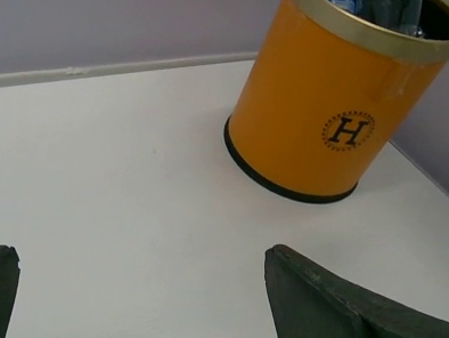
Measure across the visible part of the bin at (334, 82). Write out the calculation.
True span ≈ 20.1 cm
Opposite edges: (261, 50), (405, 115)
Span in pixels = sqrt((405 - 261)^2 + (115 - 50)^2) = 158 px
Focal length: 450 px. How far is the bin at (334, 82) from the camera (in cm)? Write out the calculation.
Depth = focal length * true span / span in pixels = 450 * 20.1 / 158 = 57.2 cm
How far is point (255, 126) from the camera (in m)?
0.63
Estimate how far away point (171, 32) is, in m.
0.81
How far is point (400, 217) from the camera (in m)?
0.68
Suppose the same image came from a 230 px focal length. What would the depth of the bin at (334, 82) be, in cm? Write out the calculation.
Depth = focal length * true span / span in pixels = 230 * 20.1 / 158 = 29.3 cm
